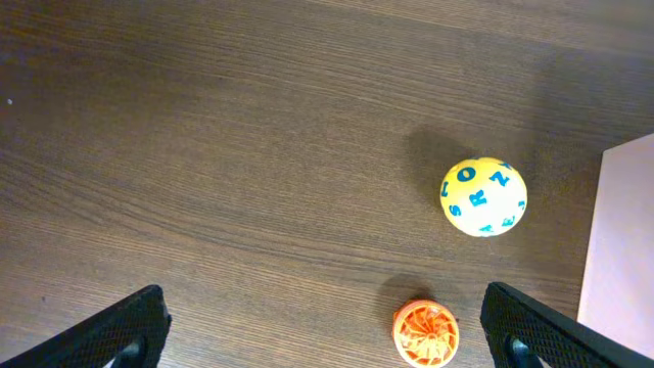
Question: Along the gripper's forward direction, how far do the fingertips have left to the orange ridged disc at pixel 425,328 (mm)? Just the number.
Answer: 116

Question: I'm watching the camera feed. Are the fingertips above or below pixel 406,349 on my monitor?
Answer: above

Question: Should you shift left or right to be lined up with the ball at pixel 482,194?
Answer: right

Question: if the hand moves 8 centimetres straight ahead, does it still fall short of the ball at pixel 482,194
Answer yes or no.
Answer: yes

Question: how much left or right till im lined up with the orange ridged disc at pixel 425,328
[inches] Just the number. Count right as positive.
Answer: 3.1

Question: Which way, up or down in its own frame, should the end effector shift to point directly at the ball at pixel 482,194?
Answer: down

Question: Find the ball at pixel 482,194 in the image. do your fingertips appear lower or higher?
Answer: lower

